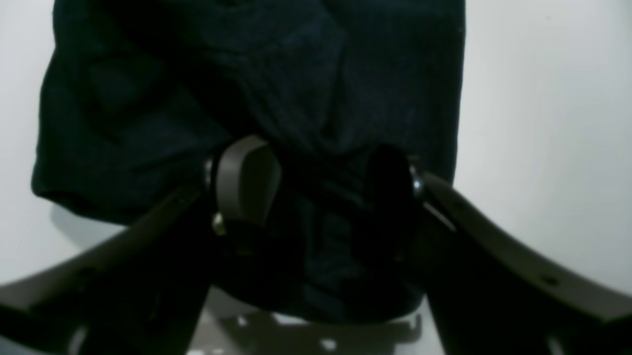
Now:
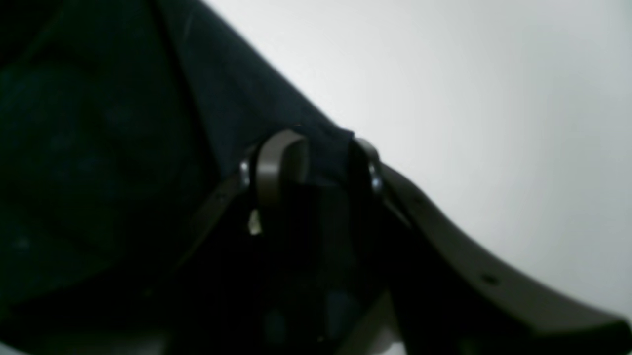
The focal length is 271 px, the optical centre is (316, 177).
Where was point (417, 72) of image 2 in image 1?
[499, 92]
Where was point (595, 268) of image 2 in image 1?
[609, 239]
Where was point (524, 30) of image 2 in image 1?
[562, 72]
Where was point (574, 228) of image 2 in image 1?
[595, 208]
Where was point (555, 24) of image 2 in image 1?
[580, 70]
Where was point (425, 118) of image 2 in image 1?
[504, 123]
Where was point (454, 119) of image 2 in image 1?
[521, 125]
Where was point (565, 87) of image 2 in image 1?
[587, 111]
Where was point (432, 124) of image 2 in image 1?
[508, 127]
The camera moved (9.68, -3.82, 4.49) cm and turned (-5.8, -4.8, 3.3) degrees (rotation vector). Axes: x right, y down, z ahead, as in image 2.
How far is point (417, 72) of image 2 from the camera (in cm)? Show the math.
Same point in image 1: (499, 92)
Lens distortion: small
Corrected for the turn = (499, 92) rotated by (5.8, 4.8, -3.3) degrees = (536, 42)
Shift in x = 536 - 417 = 119 px
Pixels from centre = 536 - 316 = 220 px
Depth = (focal length * move right - pixels from centre * move ahead) / shift = (271 * 9.68 - 220 * 4.49) / 119 = (2623.28 - 987.8) / 119 = 1635.48 / 119 = 13.7 cm
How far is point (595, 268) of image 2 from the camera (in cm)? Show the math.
Same point in image 1: (609, 239)
Lens distortion: small
Corrected for the turn = (609, 239) rotated by (5.8, 4.8, -3.3) degrees = (661, 197)
Shift in y = 197 - 268 = -71 px
Pixels from centre = 197 - 177 = 20 px
Depth = (focal length * move down - pixels from centre * move ahead) / shift = (271 * (-3.82) - 20 * 4.49) / (-71) = (-1035.22 - 89.8) / (-71) = -1125.02 / (-71) = 15.8 cm
